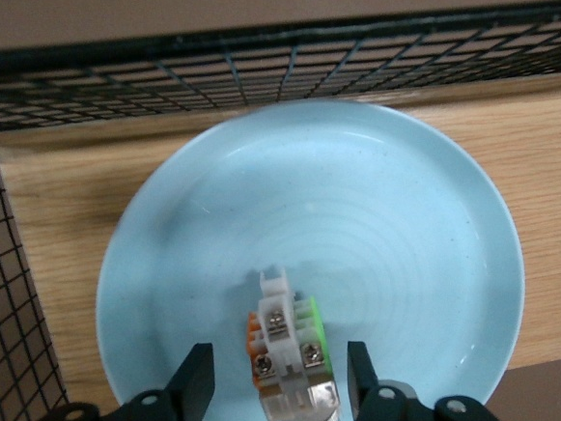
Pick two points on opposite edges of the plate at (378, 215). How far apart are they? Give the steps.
Actual size ~ 17.9 cm
Edge pixels: (97, 318), (513, 223)
Size in pixels = sqrt((513 - 97)**2 + (318 - 223)**2) = 427 px
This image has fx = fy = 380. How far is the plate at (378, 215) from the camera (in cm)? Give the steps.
Depth = focal length * actual size / size in pixels = 380 * 17.9 / 427 = 15.9 cm
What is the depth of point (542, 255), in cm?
19.0
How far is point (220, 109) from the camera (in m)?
0.155
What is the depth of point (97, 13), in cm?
16.3
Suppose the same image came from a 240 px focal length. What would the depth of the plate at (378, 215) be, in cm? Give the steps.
Depth = focal length * actual size / size in pixels = 240 * 17.9 / 427 = 10.1 cm
